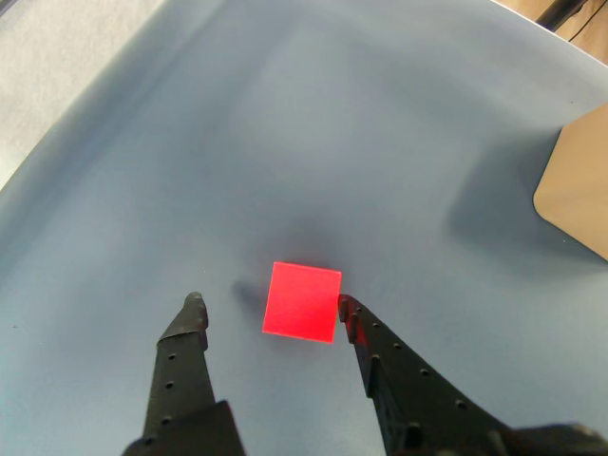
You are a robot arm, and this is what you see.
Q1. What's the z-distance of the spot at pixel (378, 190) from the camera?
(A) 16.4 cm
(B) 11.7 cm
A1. (A) 16.4 cm

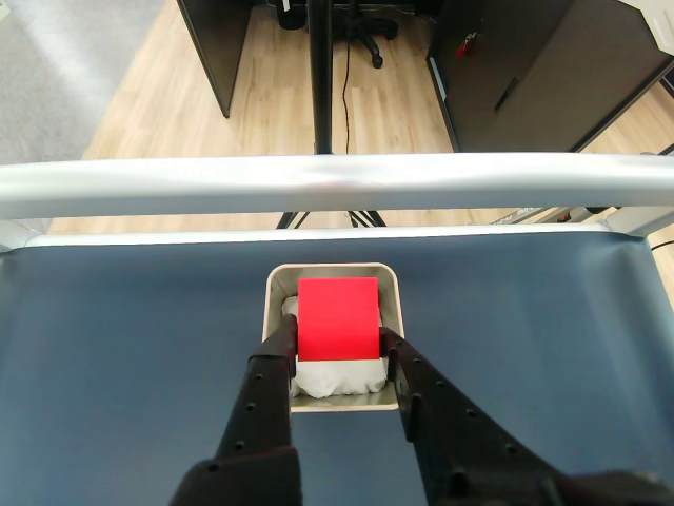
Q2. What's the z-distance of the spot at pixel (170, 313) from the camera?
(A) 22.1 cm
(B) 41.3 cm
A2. (A) 22.1 cm

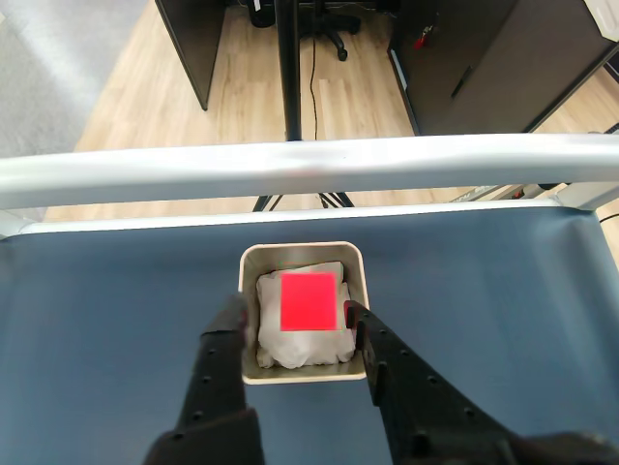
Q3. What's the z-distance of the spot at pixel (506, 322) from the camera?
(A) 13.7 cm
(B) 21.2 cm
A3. (B) 21.2 cm

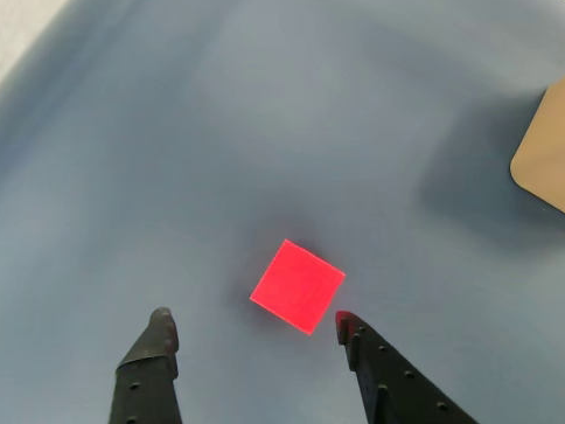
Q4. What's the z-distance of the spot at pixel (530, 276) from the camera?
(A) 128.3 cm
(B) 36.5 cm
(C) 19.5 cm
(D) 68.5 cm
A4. (C) 19.5 cm

